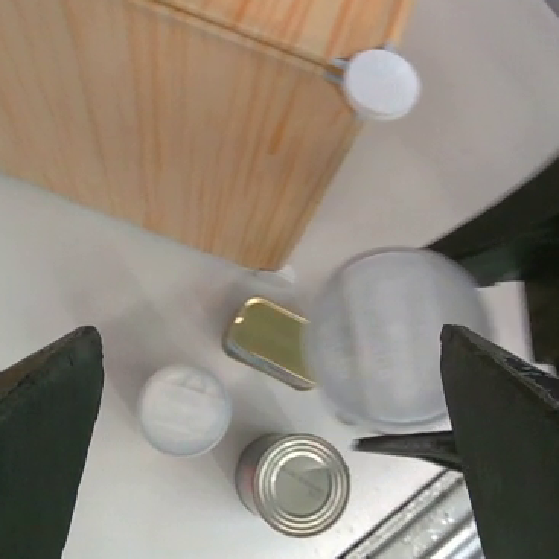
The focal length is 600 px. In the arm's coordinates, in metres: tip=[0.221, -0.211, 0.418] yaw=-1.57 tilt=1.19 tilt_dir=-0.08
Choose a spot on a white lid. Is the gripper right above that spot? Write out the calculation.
White lid: pixel (185, 402)
Going straight down, the gripper lands at: (200, 420)
Error right in the image: about -0.011 m
Error up in the image: about 0.012 m
Image right, in the arm's axes = (cos(yaw), sin(yaw)) = (cos(-1.57), sin(-1.57)) = (0.001, -1.000)
Image up, in the arm's axes = (-sin(yaw), cos(yaw)) = (1.000, 0.001)
Move = error right * image right + error up * image up = -0.011 * (0.001, -1.000) + 0.012 * (1.000, 0.001) = (0.012, 0.011) m
Goal = tip + move = (0.221, -0.211) + (0.012, 0.011) = (0.233, -0.200) m
Distance to move = sqrt(0.012^2 + 0.011^2) = 0.016 m
Lined up (within 0.02 m)? 0.016 < 0.02, so yes
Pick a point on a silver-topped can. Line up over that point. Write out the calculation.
Silver-topped can: pixel (293, 475)
Going straight down, the gripper lands at: (200, 420)
Error right in the image: about 0.070 m
Error up in the image: about -0.039 m
Image right, in the arm's axes = (cos(yaw), sin(yaw)) = (cos(-1.57), sin(-1.57)) = (0.001, -1.000)
Image up, in the arm's axes = (-sin(yaw), cos(yaw)) = (1.000, 0.001)
Move = error right * image right + error up * image up = 0.070 * (0.001, -1.000) + (-0.039) * (1.000, 0.001) = (-0.039, -0.070) m
Goal = tip + move = (0.221, -0.211) + (-0.039, -0.070) = (0.182, -0.281) m
Distance to move = sqrt((-0.039)^2 + (-0.070)^2) = 0.080 m
Already lined up (within 0.02 m)? 0.080 >= 0.02, so no
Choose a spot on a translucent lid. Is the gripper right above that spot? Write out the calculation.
Translucent lid: pixel (381, 314)
Going straight down, the gripper lands at: (200, 420)
Error right in the image: about 0.048 m
Error up in the image: about 0.021 m
Image right, in the arm's axes = (cos(yaw), sin(yaw)) = (cos(-1.57), sin(-1.57)) = (0.001, -1.000)
Image up, in the arm's axes = (-sin(yaw), cos(yaw)) = (1.000, 0.001)
Move = error right * image right + error up * image up = 0.048 * (0.001, -1.000) + 0.021 * (1.000, 0.001) = (0.021, -0.048) m
Goal = tip + move = (0.221, -0.211) + (0.021, -0.048) = (0.242, -0.259) m
Distance to move = sqrt(0.021^2 + (-0.048)^2) = 0.052 m
Lined up (within 0.02 m)? 0.052 >= 0.02, so no
